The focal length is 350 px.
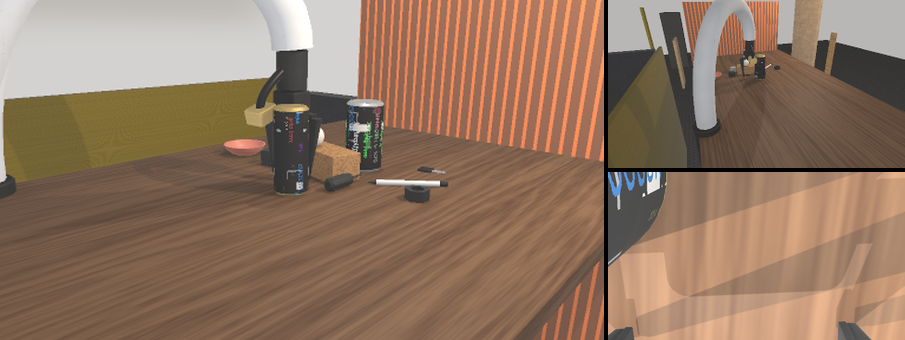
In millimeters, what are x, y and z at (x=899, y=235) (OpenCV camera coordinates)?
(44, -6, 108)

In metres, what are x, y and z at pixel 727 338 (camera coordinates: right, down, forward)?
(-0.010, 0.027, 0.118)

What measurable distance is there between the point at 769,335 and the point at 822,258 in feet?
0.104

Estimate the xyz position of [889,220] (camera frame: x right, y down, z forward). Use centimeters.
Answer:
(4.0, -1.1, 10.6)

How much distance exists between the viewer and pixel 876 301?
0.115 meters

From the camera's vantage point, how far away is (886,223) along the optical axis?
10.7cm

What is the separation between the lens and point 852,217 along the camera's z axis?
0.106 m

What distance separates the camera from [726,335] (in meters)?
0.118

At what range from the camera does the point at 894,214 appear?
0.106m

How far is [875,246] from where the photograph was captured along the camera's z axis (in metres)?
0.109

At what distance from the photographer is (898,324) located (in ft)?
0.386

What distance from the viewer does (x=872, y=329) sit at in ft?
0.388

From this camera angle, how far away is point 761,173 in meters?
0.102
